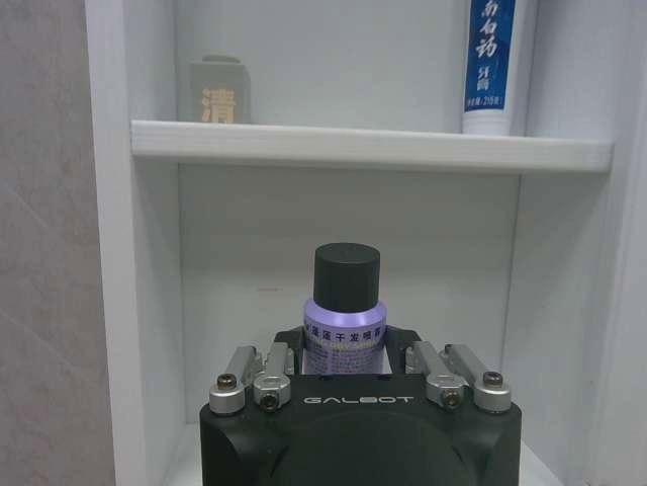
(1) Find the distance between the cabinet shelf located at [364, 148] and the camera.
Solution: That's 20.1 cm.
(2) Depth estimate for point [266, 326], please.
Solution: The camera is 30.2 cm from point [266, 326].
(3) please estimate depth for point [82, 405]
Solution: Estimated at 27.0 cm.
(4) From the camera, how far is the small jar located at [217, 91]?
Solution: It's 22.4 cm away.
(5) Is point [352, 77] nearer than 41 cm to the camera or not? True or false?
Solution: true
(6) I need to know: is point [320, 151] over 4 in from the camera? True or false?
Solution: true
